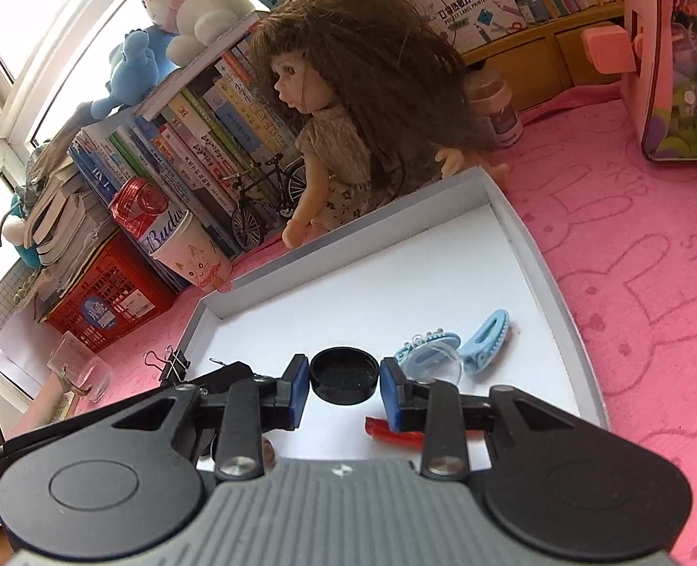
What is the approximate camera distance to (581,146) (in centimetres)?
24.4

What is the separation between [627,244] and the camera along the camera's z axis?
0.163 meters

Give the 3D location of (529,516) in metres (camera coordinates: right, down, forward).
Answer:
(0.028, 0.036, 0.041)

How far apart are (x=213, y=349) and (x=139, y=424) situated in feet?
0.905

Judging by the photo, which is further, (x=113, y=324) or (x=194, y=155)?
(x=113, y=324)

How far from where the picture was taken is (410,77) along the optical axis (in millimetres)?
232

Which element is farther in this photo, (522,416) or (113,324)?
(113,324)

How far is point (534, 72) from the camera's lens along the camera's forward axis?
292 millimetres

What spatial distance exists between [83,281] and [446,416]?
642 mm

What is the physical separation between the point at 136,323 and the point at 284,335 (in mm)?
428

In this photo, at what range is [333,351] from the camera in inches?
6.18

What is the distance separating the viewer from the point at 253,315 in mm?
335

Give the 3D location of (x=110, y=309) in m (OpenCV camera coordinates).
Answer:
(-0.434, 0.050, 0.545)

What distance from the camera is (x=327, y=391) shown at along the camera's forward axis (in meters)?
0.140

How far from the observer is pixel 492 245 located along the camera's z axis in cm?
22.5

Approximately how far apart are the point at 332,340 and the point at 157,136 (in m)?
0.374

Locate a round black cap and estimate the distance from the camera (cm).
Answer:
(344, 374), 15.2 cm

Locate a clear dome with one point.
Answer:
[436, 362]

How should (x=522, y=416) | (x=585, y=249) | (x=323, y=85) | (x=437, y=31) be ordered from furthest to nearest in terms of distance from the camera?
(x=437, y=31) → (x=323, y=85) → (x=585, y=249) → (x=522, y=416)
